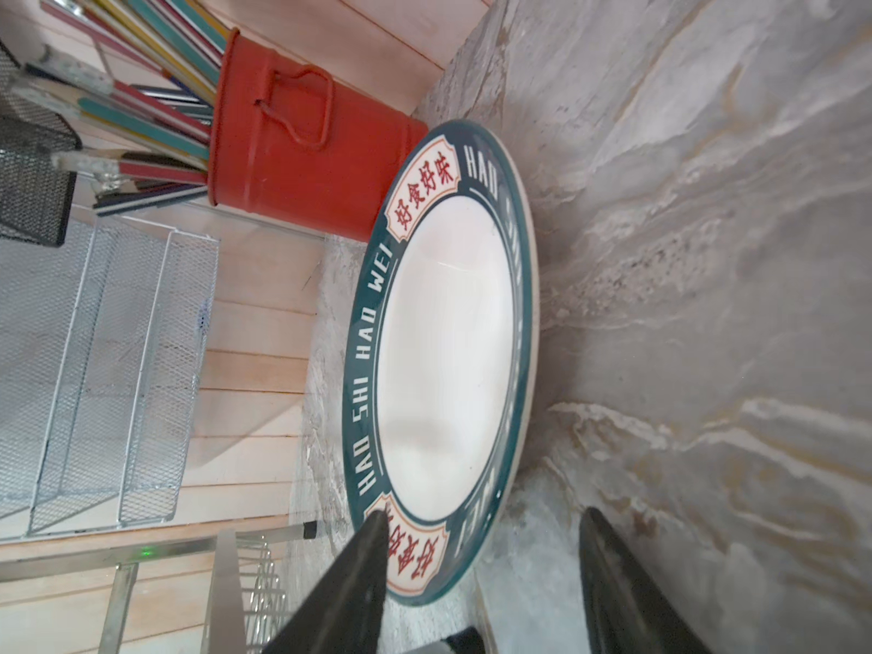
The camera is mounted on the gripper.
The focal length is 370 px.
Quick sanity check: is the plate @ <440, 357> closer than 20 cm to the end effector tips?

yes

